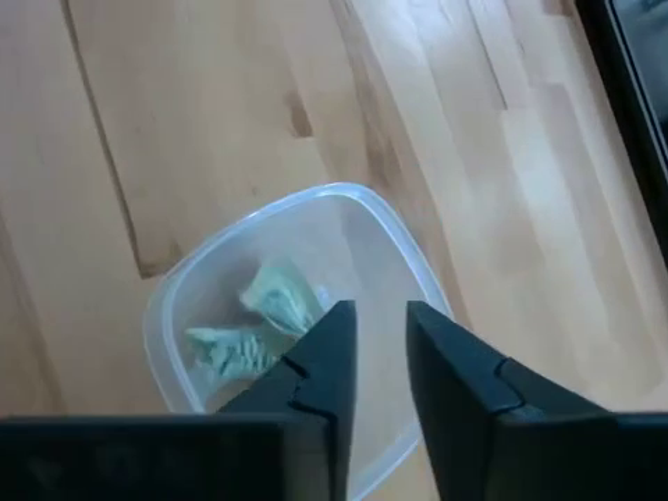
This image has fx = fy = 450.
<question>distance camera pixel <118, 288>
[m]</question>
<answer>0.158</answer>
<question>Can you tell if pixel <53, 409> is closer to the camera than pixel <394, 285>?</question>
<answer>Yes.</answer>
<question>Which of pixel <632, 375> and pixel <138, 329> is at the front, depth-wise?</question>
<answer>pixel <138, 329></answer>
